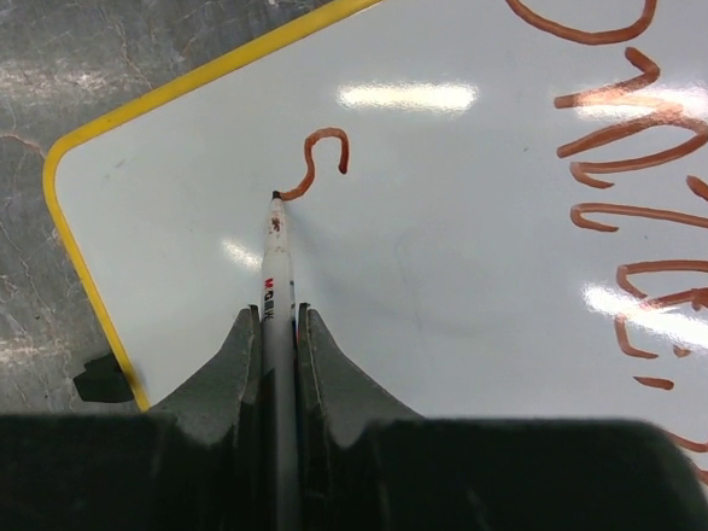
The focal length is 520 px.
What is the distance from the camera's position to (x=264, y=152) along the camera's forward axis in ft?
0.592

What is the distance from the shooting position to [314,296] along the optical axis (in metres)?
0.195

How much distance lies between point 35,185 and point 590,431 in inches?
10.22

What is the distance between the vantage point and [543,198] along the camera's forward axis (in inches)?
6.52

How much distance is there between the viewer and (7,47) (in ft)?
0.719

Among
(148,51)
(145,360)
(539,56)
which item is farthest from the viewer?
(148,51)

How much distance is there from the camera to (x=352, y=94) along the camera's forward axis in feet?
0.549

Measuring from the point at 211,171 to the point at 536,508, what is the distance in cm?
17.4

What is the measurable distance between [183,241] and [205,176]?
0.029m

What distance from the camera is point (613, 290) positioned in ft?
0.557

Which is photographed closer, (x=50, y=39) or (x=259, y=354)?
(x=259, y=354)

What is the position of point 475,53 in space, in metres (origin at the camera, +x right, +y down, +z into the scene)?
(0.035, -0.062, 0.156)

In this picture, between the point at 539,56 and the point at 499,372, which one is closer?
the point at 539,56

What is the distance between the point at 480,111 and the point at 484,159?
1.4cm

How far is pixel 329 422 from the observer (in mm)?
70

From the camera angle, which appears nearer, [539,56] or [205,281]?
[539,56]

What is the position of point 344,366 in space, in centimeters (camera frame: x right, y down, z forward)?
(-0.2, 1.9, 9.8)

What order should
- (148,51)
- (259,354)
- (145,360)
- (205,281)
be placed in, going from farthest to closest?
1. (148,51)
2. (145,360)
3. (205,281)
4. (259,354)

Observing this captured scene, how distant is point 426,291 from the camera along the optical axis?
0.184 metres

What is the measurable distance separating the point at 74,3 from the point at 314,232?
0.549 feet

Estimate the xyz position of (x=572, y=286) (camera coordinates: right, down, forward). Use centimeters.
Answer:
(6.7, 0.7, 17.2)

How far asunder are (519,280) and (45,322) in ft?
0.698

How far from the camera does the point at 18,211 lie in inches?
8.96
